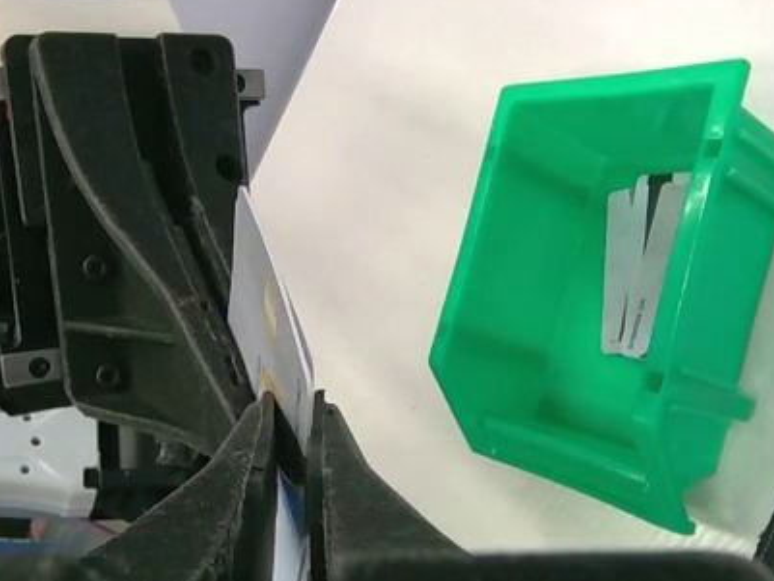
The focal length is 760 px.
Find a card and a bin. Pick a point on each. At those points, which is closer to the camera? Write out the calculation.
Card: pixel (276, 309), depth: about 15.1 cm
Bin: pixel (554, 394), depth: about 39.9 cm
Compare the depths: 15.1 < 39.9
Answer: card
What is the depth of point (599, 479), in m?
0.33
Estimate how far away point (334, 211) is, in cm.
59.1
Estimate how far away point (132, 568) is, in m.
0.07
